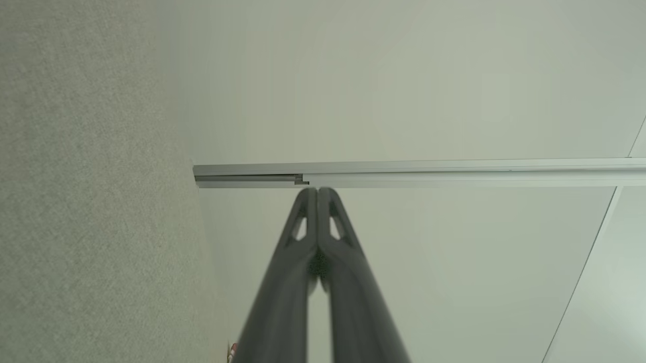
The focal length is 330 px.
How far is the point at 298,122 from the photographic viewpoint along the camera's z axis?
2.285ft

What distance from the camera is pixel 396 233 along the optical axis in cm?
81.7

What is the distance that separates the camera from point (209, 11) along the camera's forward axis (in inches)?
23.71

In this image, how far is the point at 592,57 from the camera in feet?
2.026

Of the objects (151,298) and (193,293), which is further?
(193,293)

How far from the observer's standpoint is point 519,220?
0.789 m

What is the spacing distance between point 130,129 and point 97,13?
0.090 meters

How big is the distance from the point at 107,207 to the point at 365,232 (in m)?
0.640

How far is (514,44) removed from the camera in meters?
0.612

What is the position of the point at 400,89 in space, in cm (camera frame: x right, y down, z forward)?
(15.7, -18.9, 65.8)

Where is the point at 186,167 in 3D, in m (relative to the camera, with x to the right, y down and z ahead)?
(-0.164, -0.017, 0.388)

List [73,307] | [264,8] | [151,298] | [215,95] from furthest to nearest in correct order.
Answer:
[215,95], [264,8], [151,298], [73,307]

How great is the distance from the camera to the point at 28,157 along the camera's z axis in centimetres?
17.5

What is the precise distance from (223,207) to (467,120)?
592 millimetres

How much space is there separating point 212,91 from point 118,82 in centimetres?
43.0

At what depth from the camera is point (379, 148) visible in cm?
71.7

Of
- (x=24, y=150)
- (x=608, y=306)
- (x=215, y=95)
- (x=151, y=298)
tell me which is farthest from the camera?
(x=608, y=306)

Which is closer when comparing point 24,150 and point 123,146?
point 24,150

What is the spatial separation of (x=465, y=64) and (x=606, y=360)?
3.449 ft

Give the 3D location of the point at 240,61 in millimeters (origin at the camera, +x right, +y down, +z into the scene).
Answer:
(-165, -240, 642)

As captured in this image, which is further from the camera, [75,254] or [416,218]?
[416,218]

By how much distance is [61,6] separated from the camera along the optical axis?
199 mm

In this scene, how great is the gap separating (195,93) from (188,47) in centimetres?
9.1
